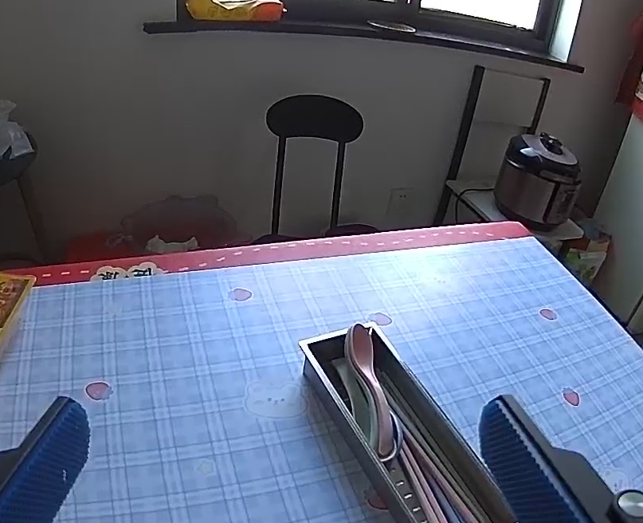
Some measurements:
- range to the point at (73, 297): 22.6 in.
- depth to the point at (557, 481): 3.1 in.
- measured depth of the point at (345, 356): 20.1 in.
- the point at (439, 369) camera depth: 22.4 in.
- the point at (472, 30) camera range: 61.3 in.
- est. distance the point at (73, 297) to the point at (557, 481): 24.2 in.
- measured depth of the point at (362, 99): 56.6 in.
